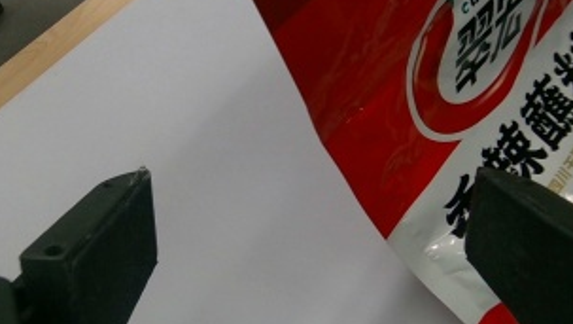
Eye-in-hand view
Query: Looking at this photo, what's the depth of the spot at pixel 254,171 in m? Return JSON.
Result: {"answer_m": 0.267}
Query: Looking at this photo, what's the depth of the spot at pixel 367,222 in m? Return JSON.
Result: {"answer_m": 0.237}
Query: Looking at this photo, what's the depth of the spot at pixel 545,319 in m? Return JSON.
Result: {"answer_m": 0.079}
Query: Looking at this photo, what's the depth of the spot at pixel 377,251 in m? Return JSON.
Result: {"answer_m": 0.227}
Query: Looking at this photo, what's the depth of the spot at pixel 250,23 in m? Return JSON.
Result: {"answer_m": 0.345}
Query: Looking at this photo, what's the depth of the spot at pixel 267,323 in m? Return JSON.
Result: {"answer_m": 0.215}
